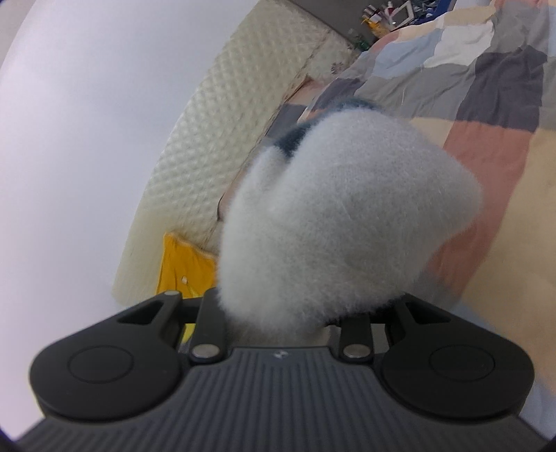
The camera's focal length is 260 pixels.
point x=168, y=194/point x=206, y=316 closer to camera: point x=206, y=316
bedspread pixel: x=487, y=87
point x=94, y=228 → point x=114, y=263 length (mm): 227
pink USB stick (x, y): not in frame
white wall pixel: x=87, y=139
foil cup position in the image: not found
